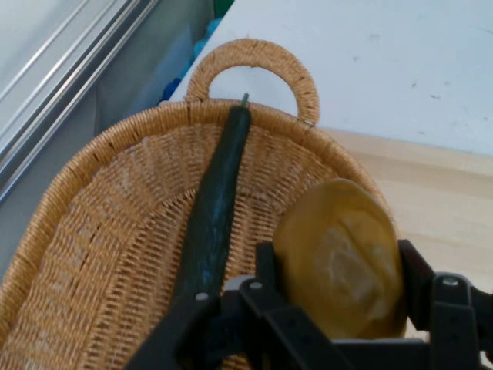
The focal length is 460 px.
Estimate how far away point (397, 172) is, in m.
0.433
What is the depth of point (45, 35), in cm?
54.3
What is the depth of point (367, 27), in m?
0.524
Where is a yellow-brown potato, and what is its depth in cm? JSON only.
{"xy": [342, 259], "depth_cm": 15.6}
